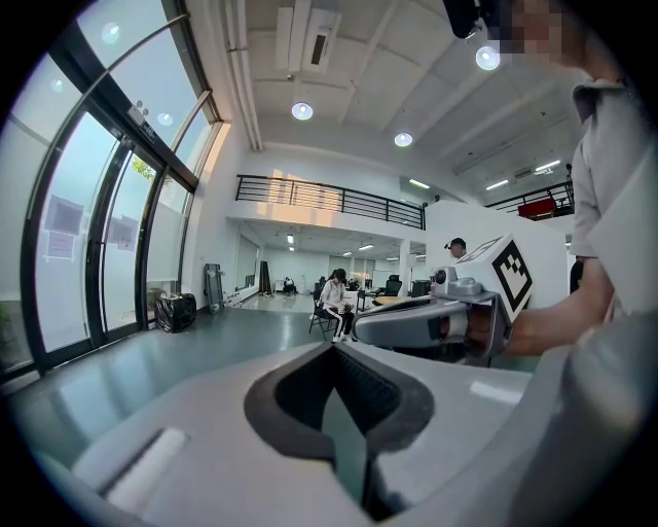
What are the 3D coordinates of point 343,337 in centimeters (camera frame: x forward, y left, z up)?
(237.4, -17.6, -117.9)

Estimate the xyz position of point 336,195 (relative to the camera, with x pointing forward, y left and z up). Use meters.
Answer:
(4.609, -0.115, 2.151)

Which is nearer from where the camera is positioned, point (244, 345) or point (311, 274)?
point (244, 345)

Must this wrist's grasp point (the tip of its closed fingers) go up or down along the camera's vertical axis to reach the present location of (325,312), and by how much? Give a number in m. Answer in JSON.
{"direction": "down", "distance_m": 0.724}

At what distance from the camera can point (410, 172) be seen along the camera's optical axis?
516.9 centimetres

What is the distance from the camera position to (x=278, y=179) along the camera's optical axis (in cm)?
413.1

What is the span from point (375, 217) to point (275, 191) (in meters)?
3.247

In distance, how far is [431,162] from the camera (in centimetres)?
548.7

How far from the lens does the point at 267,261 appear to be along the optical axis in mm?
7176

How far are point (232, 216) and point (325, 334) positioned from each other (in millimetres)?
3761

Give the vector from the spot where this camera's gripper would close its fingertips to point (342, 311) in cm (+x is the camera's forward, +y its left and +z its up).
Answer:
(221.4, -14.3, -67.2)

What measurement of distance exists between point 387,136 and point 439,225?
402.8cm

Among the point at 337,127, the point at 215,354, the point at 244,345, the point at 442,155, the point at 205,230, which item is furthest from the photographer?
the point at 442,155

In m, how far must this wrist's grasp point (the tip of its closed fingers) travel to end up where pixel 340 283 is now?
2.436

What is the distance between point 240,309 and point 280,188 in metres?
3.551

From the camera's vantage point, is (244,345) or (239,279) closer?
(244,345)

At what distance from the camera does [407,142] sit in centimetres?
374.2

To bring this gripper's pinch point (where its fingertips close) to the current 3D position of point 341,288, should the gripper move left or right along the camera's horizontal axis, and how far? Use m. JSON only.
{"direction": "right", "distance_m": 0.138}

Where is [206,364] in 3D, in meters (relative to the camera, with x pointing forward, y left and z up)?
(1.245, 1.391, -1.107)

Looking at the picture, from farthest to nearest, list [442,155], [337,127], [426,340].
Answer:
1. [442,155]
2. [337,127]
3. [426,340]

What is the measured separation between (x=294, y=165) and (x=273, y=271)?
4794 mm

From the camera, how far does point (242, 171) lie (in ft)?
12.807

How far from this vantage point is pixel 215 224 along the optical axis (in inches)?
123.75

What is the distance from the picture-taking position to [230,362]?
55.70 inches

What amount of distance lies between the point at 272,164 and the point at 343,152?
231.5 centimetres

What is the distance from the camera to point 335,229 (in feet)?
14.721

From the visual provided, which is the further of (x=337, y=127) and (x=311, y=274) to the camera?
(x=311, y=274)
